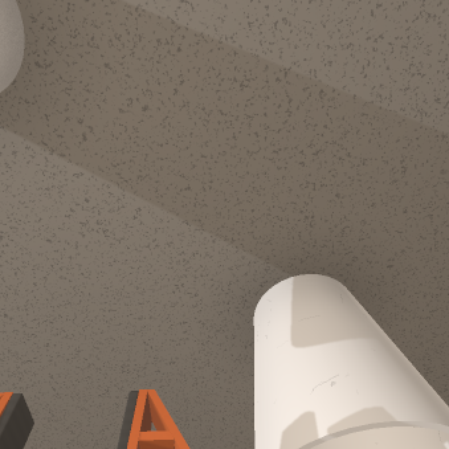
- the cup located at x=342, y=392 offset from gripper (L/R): Right by 7.8 cm.
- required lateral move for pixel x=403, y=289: Right.
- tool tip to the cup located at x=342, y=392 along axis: 3.1 cm.
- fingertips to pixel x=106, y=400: 19.3 cm.
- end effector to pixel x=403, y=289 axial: 12.2 cm.
